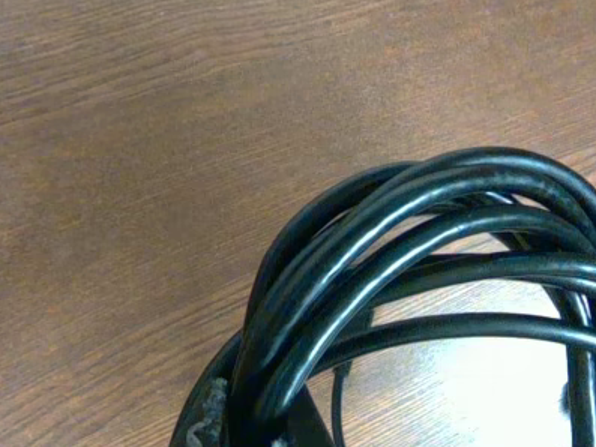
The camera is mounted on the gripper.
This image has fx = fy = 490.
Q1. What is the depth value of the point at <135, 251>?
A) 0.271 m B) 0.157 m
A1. A) 0.271 m

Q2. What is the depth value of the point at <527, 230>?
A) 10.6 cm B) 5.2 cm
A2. A) 10.6 cm

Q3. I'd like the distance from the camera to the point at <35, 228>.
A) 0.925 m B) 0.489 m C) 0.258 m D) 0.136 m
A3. C) 0.258 m

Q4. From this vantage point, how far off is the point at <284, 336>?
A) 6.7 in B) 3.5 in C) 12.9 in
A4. B) 3.5 in

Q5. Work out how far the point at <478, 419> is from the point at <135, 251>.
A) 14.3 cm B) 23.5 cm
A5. B) 23.5 cm

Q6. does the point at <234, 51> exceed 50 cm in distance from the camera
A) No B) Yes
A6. A) No

